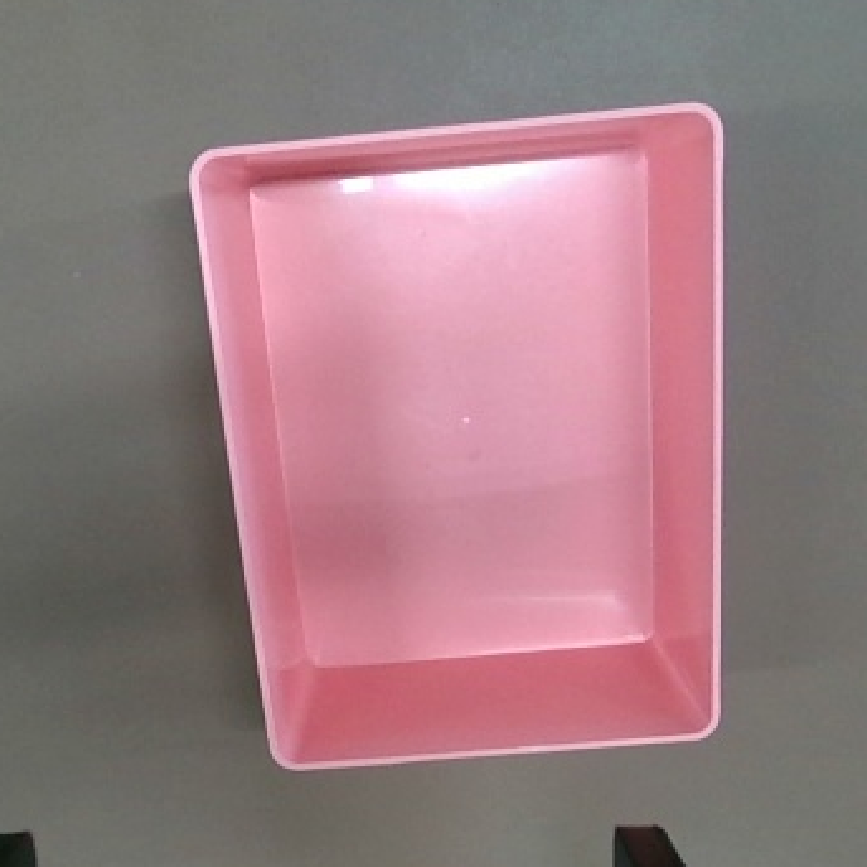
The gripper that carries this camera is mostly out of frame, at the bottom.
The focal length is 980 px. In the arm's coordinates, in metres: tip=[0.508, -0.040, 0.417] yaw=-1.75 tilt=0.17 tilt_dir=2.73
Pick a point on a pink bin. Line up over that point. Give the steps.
Pink bin: at (467, 316)
Going straight down, the gripper lands at: (393, 392)
Offset right in the image ≈ 0.042 m
Offset up in the image ≈ 0.043 m
Image right, in the arm's axes = (cos(yaw), sin(yaw)) = (cos(-1.75), sin(-1.75)) = (-0.178, -0.984)
Image up, in the arm's axes = (-sin(yaw), cos(yaw)) = (0.984, -0.178)
Move = offset right × image right + offset up × image up = 0.042 × (-0.178, -0.984) + 0.043 × (0.984, -0.178) = (0.035, -0.049) m
Target = tip + move = (0.508, -0.040) + (0.035, -0.049) = (0.543, -0.089) m
Length of the move = √(0.035² + (-0.049)²) = 0.060 m
Lined up before the move (within 0.02 m)? 0.060 ≥ 0.02, so no
